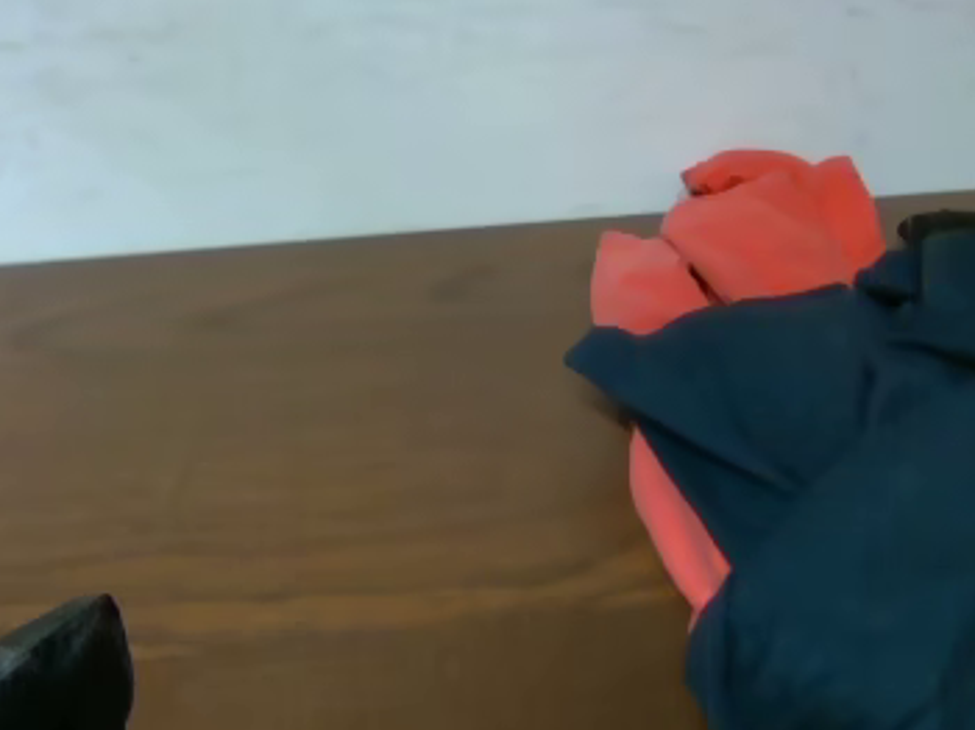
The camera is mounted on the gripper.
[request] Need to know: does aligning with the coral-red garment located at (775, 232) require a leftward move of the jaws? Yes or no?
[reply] no
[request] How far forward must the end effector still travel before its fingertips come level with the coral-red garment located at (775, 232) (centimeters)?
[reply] approximately 41.7 cm
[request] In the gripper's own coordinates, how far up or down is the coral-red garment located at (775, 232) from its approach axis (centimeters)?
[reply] down: 8.7 cm
